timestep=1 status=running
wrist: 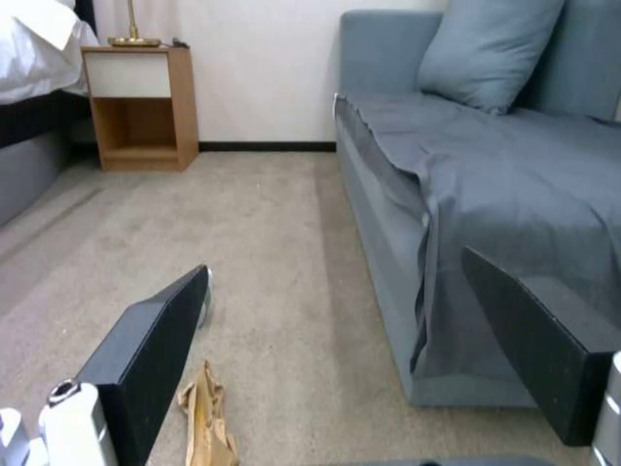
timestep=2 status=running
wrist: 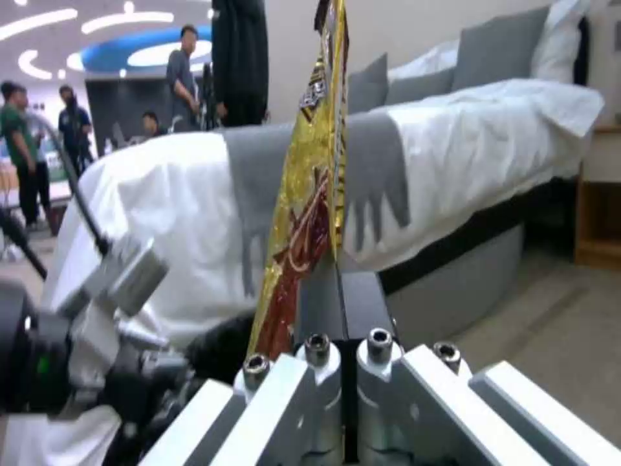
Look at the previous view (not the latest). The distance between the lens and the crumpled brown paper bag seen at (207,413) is 50.5 centimeters.
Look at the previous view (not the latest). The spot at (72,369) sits 62.4 centimeters from the camera.
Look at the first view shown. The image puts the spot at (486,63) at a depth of 107.2 centimeters.
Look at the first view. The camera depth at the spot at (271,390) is 59.8 centimeters.
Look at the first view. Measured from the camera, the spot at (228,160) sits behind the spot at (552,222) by 135.9 centimeters.
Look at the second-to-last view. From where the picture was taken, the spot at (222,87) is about 180.5 centimeters away.
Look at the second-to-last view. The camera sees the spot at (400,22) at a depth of 158.0 centimeters.
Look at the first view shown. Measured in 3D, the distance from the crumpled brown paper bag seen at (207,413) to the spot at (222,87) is 157.6 centimeters.
